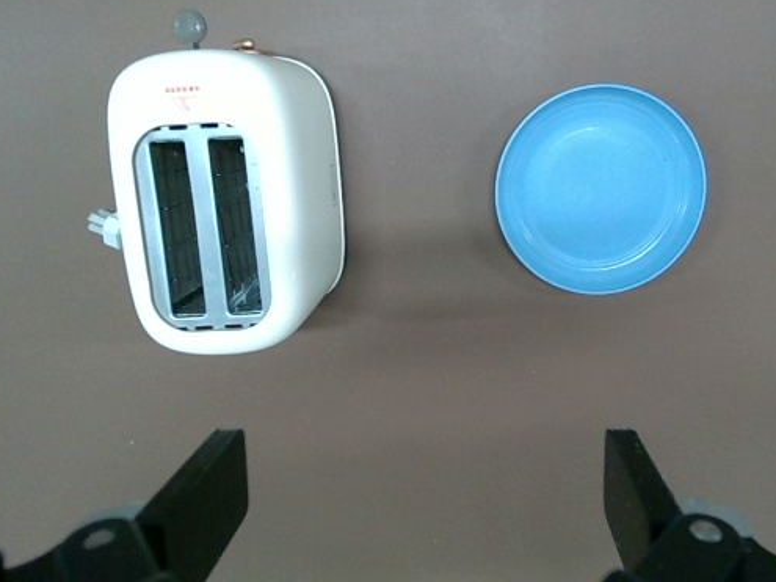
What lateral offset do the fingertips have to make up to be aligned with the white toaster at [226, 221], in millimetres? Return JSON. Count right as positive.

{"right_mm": -166}

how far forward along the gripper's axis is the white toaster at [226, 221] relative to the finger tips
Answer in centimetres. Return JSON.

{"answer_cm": 28.4}

